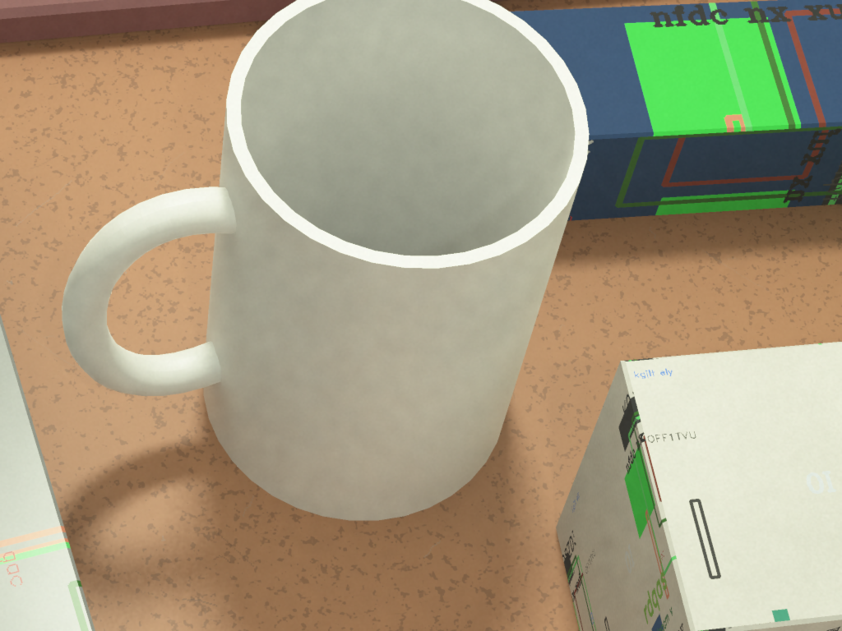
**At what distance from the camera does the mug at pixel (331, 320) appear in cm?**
About 47.0 cm.

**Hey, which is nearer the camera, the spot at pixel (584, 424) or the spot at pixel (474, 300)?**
The spot at pixel (474, 300).

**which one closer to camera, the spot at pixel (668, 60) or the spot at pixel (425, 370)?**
The spot at pixel (425, 370).

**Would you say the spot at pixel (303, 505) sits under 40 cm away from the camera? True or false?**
False.

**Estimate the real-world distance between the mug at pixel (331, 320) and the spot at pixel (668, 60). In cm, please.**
About 15.8 cm.

